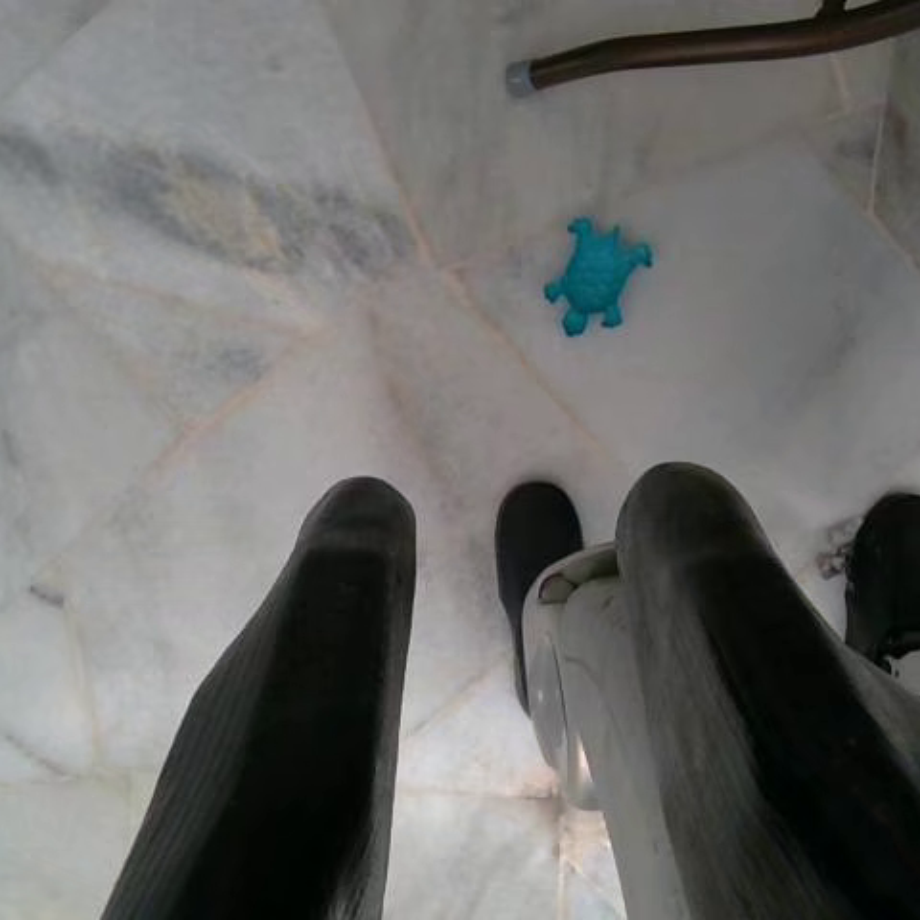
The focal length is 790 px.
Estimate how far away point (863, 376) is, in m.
0.621
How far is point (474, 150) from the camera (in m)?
0.627
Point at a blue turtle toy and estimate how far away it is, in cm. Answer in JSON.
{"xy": [593, 273], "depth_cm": 62.0}
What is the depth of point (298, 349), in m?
0.638
